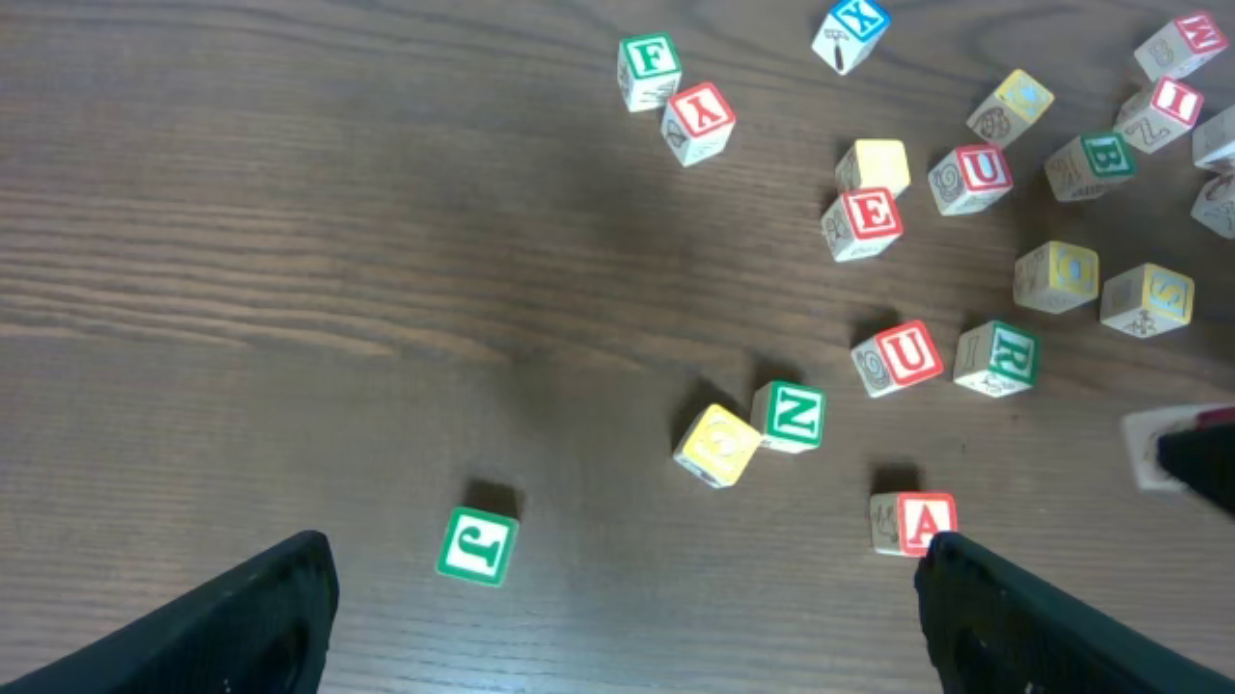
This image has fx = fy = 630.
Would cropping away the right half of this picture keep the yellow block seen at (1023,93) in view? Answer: no
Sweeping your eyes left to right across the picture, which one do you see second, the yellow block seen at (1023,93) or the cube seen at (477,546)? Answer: the yellow block
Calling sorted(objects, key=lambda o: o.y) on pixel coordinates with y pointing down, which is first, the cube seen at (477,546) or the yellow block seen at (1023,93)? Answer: the yellow block
